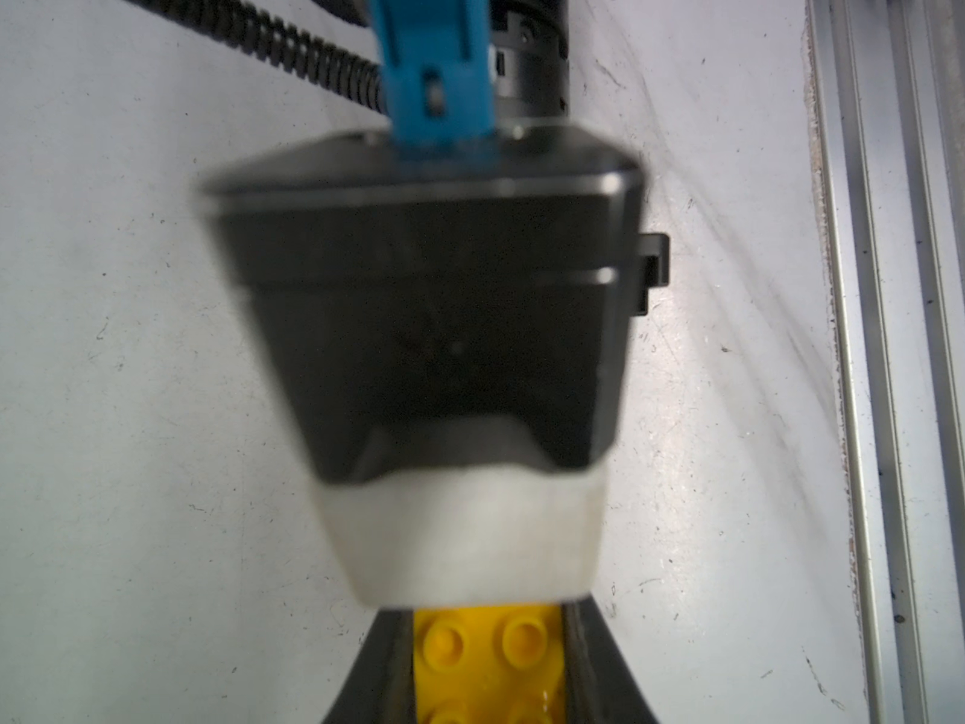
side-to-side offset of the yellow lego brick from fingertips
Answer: 0.2 centimeters left.
